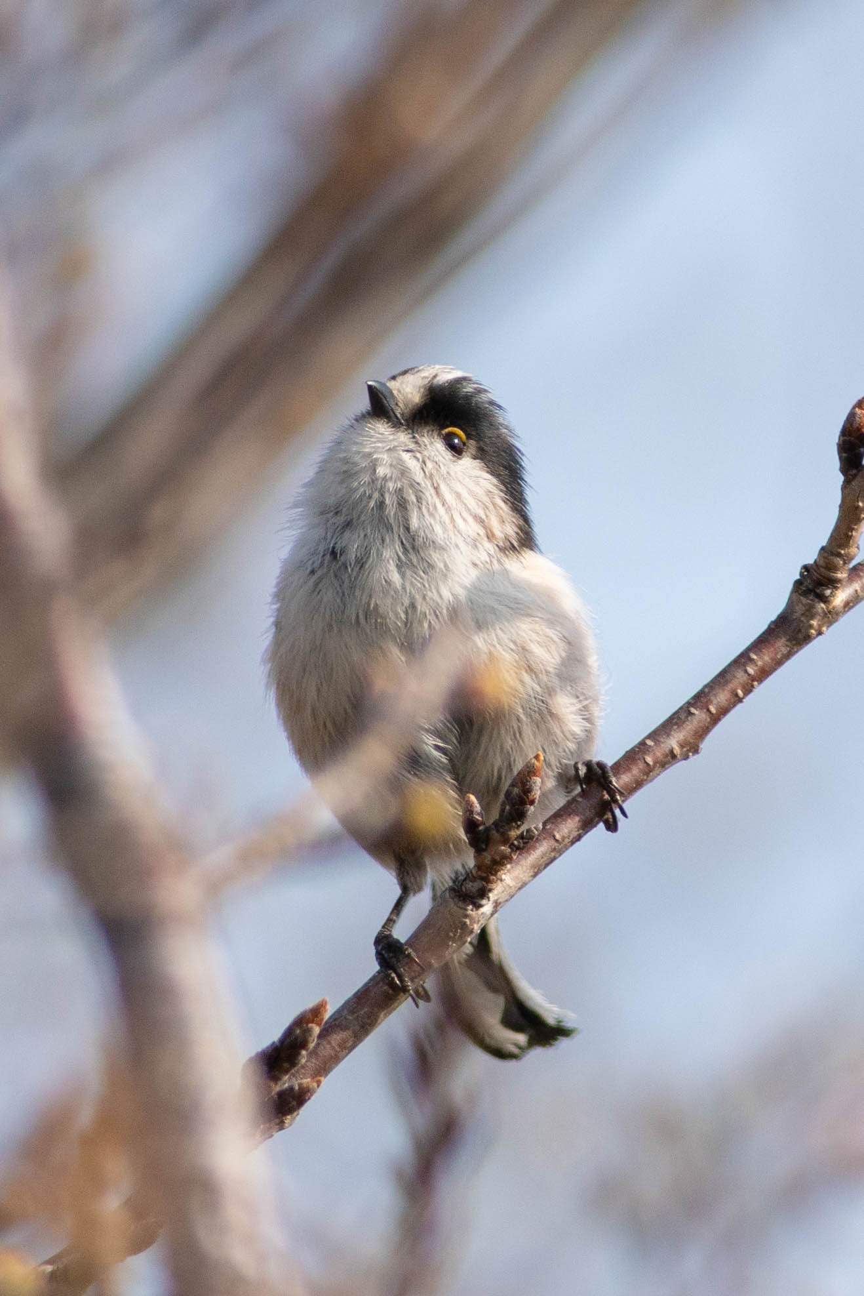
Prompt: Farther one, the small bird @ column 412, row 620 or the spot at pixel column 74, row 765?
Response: The small bird @ column 412, row 620 sits farther back.

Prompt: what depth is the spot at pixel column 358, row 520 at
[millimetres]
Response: About 261 mm.

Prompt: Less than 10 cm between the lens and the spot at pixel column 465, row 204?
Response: No.

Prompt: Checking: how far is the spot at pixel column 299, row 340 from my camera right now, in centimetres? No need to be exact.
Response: Roughly 14 cm.

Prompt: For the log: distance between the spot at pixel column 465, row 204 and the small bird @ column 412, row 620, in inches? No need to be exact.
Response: I get 4 in.

